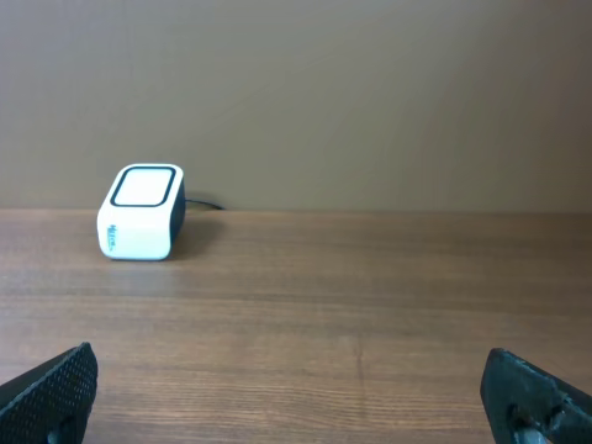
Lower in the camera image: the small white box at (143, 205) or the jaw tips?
the jaw tips
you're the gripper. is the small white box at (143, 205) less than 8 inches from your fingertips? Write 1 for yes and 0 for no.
0
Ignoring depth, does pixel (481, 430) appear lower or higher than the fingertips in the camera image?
lower
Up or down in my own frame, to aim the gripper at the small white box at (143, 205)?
down
